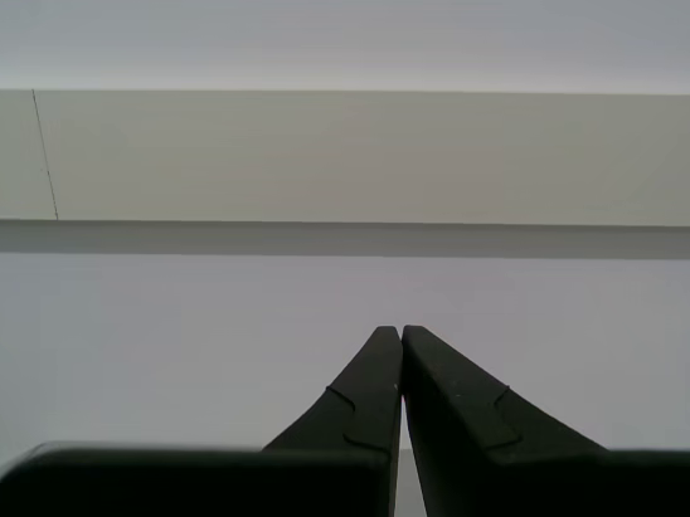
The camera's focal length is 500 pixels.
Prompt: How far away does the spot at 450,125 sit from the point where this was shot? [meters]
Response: 0.372 meters

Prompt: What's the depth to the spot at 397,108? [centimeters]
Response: 36.6 centimeters

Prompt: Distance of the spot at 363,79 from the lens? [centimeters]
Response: 37.5 centimeters

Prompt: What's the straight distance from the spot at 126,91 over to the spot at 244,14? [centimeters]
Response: 10.2 centimeters

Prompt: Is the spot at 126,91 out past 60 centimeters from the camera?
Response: No

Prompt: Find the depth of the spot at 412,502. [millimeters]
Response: 500 millimeters

